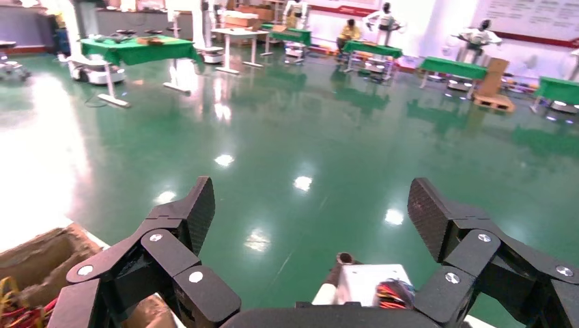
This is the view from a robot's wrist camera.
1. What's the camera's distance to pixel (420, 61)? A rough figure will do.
approximately 705 centimetres
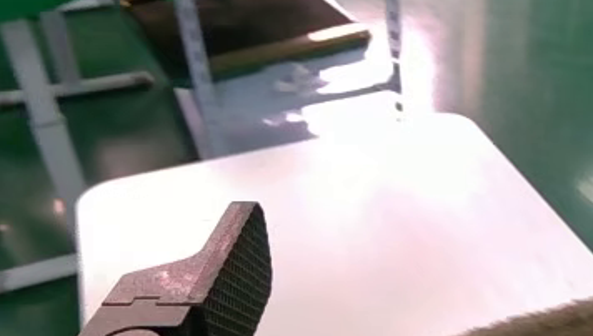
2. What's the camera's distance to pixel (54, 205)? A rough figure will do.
approximately 210 centimetres
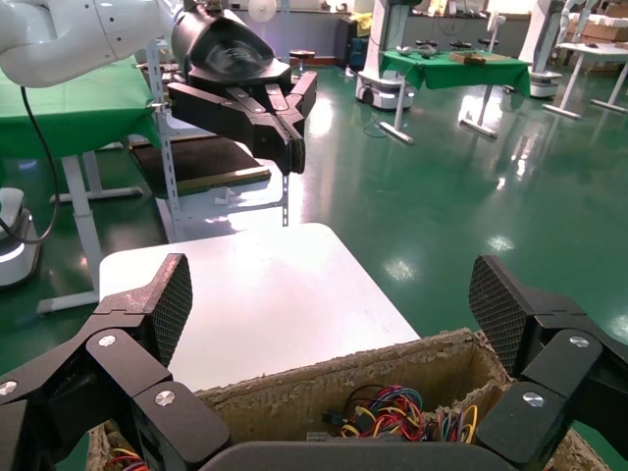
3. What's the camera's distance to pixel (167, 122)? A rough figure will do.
approximately 142 centimetres
